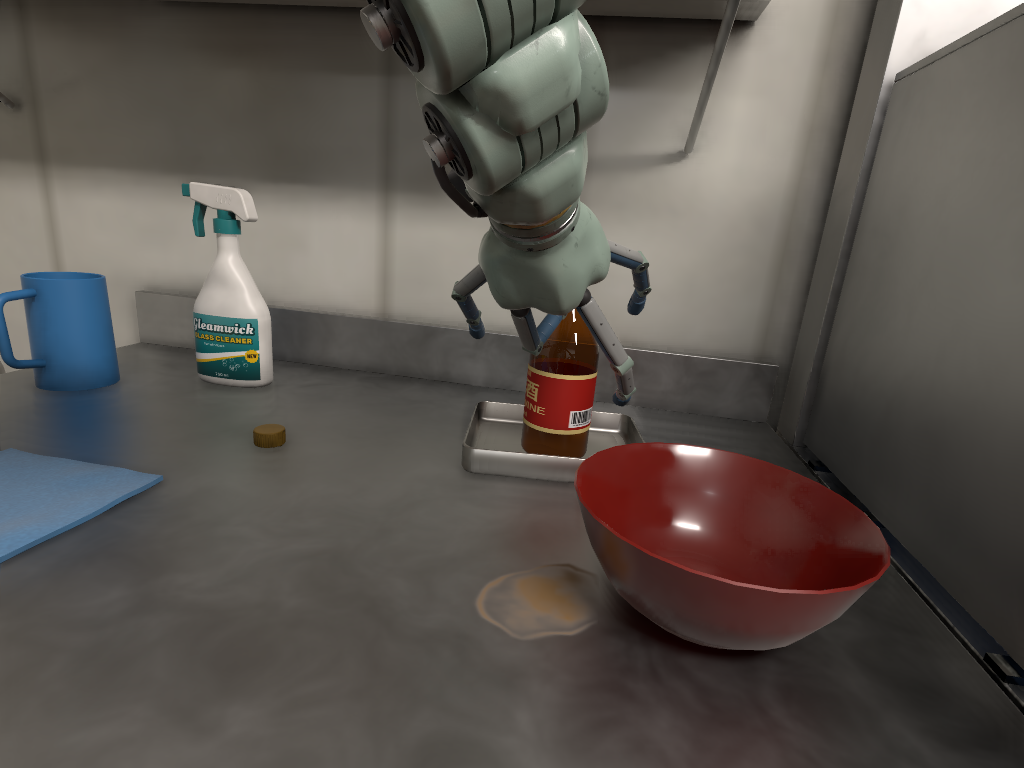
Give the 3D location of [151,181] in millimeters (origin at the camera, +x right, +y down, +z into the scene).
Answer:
(-592, -333, 884)

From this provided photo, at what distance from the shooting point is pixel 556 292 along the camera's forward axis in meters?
0.366

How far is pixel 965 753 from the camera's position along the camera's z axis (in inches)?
11.26

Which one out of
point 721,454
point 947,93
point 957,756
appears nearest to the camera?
point 957,756

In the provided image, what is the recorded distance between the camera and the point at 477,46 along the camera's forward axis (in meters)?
0.211

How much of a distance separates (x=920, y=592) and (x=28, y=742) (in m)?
0.586

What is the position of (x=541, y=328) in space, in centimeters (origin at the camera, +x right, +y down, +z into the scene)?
(2.6, -4.9, 47.1)

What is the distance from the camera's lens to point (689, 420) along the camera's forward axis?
0.788 metres

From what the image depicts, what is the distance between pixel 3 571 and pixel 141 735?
19.5cm

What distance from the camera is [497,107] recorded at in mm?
234

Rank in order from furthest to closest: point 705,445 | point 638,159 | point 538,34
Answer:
1. point 638,159
2. point 705,445
3. point 538,34

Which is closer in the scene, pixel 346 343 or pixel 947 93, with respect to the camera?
pixel 947 93

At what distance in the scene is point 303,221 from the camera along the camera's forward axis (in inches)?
33.86

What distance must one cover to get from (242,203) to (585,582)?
2.071ft

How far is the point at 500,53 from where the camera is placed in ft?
0.736

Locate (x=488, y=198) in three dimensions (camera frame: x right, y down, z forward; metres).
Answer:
(-0.013, -0.101, 0.294)

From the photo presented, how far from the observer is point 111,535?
0.405 metres

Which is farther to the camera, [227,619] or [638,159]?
[638,159]

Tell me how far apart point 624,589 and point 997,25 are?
21.68 inches

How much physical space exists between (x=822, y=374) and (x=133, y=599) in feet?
2.444

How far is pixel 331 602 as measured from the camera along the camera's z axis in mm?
356

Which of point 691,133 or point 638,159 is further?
point 638,159

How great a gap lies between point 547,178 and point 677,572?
22.2cm
